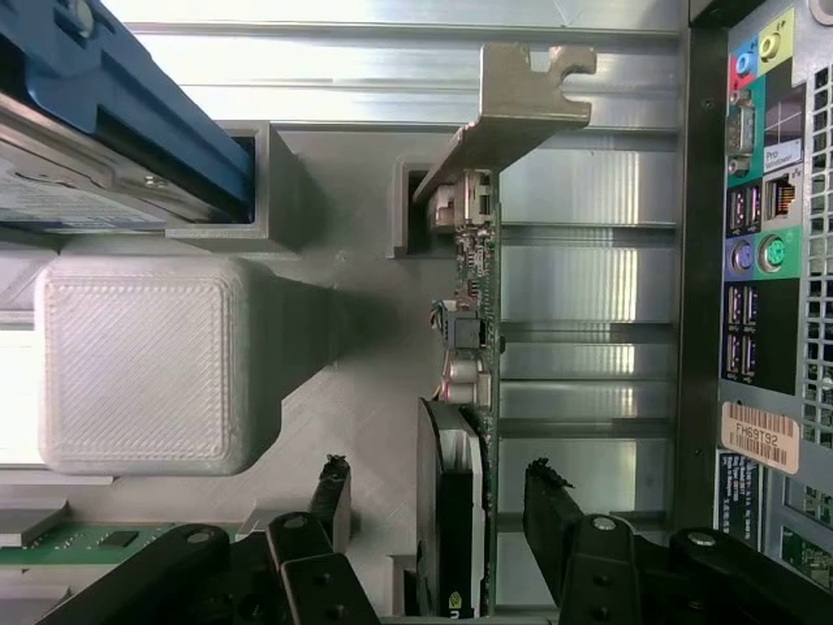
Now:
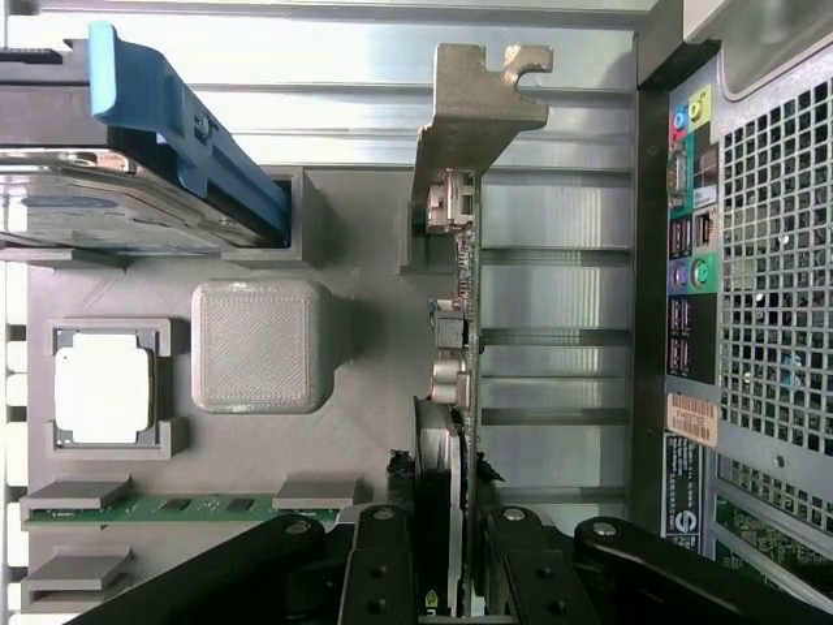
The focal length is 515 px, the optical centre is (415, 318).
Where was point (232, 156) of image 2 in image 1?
[145, 80]
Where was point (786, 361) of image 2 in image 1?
out of view
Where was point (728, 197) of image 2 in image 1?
[818, 153]
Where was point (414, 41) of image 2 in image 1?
out of view
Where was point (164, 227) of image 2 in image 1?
[70, 188]
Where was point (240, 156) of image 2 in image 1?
[163, 85]
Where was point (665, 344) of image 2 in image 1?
[720, 342]
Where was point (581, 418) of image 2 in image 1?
[612, 429]
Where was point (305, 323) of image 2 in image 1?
[221, 327]
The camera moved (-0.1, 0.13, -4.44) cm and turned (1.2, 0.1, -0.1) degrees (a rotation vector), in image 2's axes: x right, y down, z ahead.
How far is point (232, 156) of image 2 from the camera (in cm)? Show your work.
In image 1: (145, 80)
Lens distortion: small
With the camera's turn undone = (145, 80) rotated by (-1.2, -0.1, 0.1) degrees = (147, 92)
Disparity in x = 147 - 232 = -85 px
Pixels from centre = 147 - 415 = -268 px
Depth = (focal length · move right - pixels from centre · move ahead) / disparity = (515 · (-0.1) - (-268) · (-4.44)) / (-85) = (-51.5 - 1189.92) / (-85) = -1241.42 / (-85) = 14.6 cm
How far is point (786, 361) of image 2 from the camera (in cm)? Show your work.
In image 1: out of view, so can't triangulate
Depth ≈ 16.5 cm
